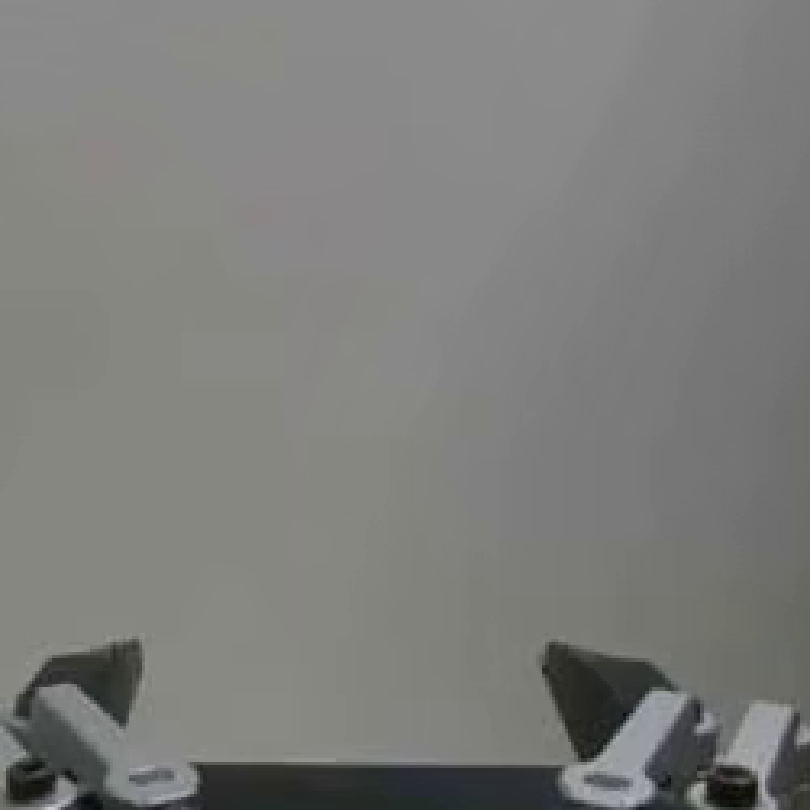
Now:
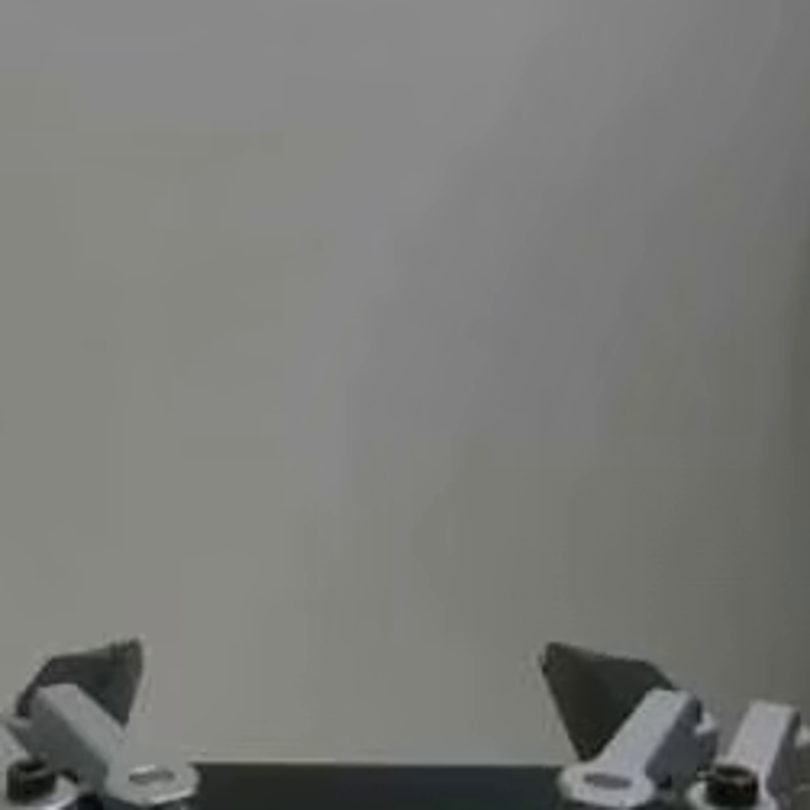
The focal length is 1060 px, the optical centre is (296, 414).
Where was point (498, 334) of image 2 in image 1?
[550, 438]
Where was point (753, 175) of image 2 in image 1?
[805, 274]
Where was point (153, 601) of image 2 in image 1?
[205, 712]
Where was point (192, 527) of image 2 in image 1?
[243, 637]
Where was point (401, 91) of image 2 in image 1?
[449, 197]
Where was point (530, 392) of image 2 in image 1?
[583, 496]
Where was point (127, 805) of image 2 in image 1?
on the gripper
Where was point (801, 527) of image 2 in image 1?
out of view
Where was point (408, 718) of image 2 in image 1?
out of view
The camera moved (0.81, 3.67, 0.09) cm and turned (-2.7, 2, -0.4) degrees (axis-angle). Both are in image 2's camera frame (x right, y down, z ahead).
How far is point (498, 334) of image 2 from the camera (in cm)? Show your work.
In image 1: (550, 438)
Lens distortion: small
With the camera's turn undone = (550, 438) rotated by (2.7, -2, 0.4) degrees = (511, 390)
Shift in y = 390 - 334 = 56 px
Pixels from centre = 390 - 414 = -24 px
Depth = (focal length * move down - pixels from centre * move ahead) / shift = (1060 * 3.67 - (-24) * 0.09) / 56 = (3890.2 - (-2.16)) / 56 = 3892.36 / 56 = 69.5 cm
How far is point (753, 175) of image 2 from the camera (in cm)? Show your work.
In image 1: (805, 274)
Lens distortion: small
With the camera's turn undone = (805, 274) rotated by (2.7, -2, 0.4) degrees = (765, 229)
Shift in y = 229 - 175 = 54 px
Pixels from centre = 229 - 414 = -185 px
Depth = (focal length * move down - pixels from centre * move ahead) / shift = (1060 * 3.67 - (-185) * 0.09) / 54 = (3890.2 - (-16.65)) / 54 = 3906.85 / 54 = 72.3 cm
